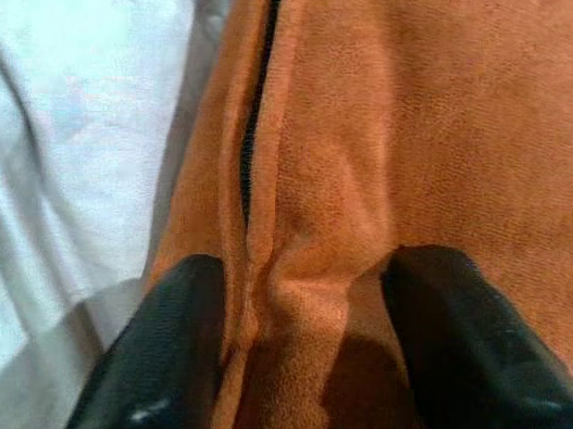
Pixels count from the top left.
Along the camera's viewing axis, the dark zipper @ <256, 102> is 96 mm out.
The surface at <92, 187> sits 114 mm from the camera.
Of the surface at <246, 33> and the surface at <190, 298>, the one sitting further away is the surface at <246, 33>.
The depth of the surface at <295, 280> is 92 mm.
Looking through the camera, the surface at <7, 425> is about 97 mm away.
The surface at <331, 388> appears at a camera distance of 84 mm.
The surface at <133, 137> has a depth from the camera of 120 mm.
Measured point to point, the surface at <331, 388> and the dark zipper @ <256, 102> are 61 mm apart.
